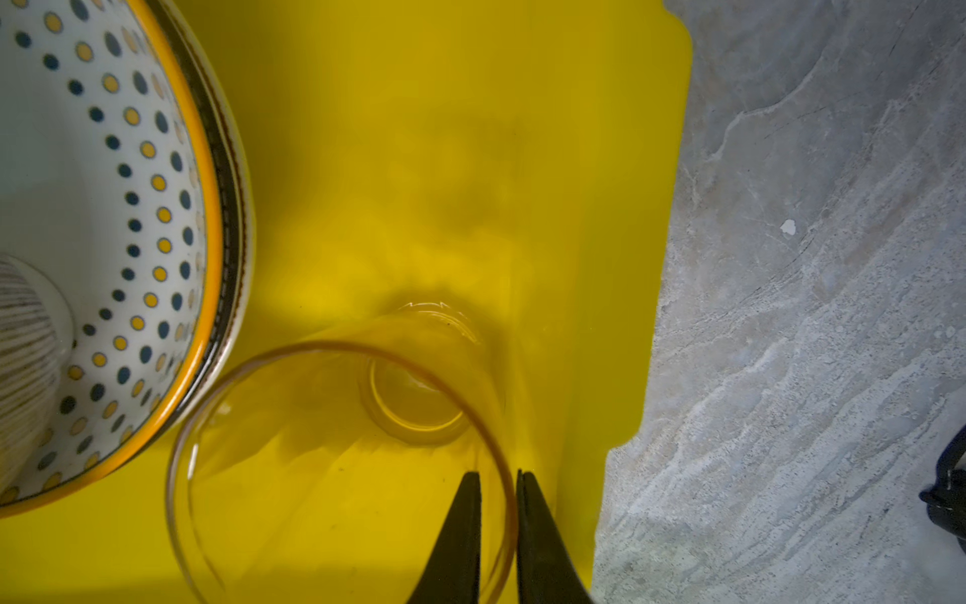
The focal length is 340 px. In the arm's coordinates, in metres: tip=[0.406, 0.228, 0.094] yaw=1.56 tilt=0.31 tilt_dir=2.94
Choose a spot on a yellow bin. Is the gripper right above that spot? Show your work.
Yellow bin: at (461, 139)
Spot straight below the gripper: (483, 373)
Error right in the image ≈ -0.009 m
Error up in the image ≈ 0.105 m
Image right, in the arm's axes = (cos(yaw), sin(yaw)) = (cos(1.56), sin(1.56)) = (0.011, 1.000)
Image up, in the arm's axes = (-sin(yaw), cos(yaw)) = (-1.000, 0.011)
Move = error right · image right + error up · image up = -0.009 · (0.011, 1.000) + 0.105 · (-1.000, 0.011) = (-0.105, -0.008) m
New position = tip + move = (0.406, 0.228) + (-0.105, -0.008) = (0.301, 0.220) m
Distance to move = √((-0.105)² + (-0.008)²) = 0.105 m
Lined up (within 0.02 m)? 0.105 ≥ 0.02, so no
